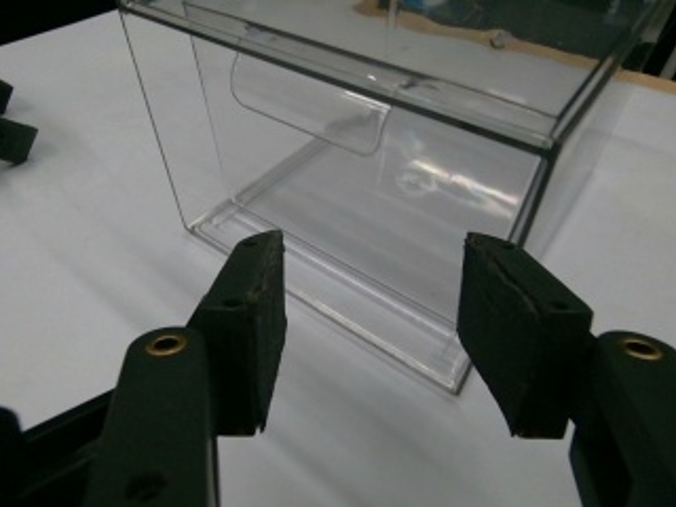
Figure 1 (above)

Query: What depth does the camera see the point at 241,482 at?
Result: Roughly 15.8 centimetres.
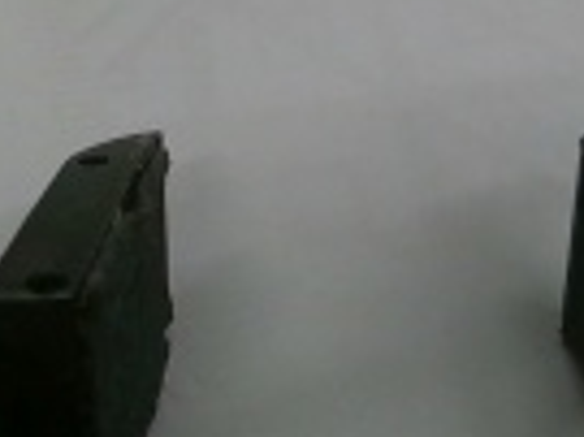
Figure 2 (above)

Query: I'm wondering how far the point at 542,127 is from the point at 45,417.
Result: About 8.4 centimetres, straight-line.
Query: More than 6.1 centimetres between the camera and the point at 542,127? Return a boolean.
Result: true
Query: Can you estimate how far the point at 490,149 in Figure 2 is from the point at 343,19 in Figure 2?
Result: Around 3.0 centimetres, point to point.
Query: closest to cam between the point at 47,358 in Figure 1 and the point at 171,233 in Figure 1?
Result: The point at 47,358 in Figure 1 is closest.
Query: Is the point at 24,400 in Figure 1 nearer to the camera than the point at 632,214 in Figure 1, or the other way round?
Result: The point at 24,400 in Figure 1, it seems.
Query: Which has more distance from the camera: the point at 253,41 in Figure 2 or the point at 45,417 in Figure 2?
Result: The point at 253,41 in Figure 2 is further away.
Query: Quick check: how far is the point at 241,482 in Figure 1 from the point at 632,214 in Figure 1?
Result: My estimate is 24.5 centimetres.
